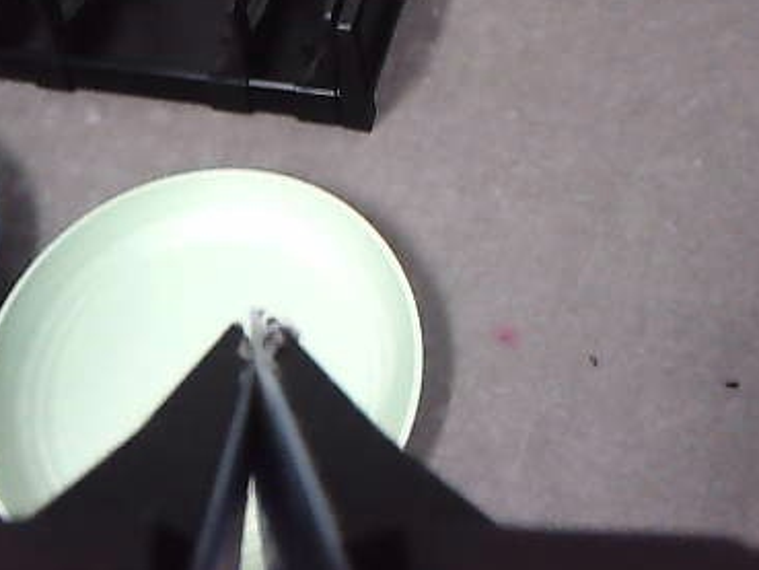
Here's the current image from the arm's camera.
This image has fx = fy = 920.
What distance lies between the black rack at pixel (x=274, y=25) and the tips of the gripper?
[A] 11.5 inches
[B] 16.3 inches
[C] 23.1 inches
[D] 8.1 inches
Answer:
[B]
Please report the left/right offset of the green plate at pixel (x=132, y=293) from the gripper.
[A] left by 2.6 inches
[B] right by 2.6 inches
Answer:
[A]
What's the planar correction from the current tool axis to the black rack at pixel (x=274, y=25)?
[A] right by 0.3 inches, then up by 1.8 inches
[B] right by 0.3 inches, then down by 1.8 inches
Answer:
[B]
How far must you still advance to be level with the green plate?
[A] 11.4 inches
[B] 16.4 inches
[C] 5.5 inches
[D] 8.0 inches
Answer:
[A]
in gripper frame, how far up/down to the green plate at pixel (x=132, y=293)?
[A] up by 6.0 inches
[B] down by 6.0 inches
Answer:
[B]
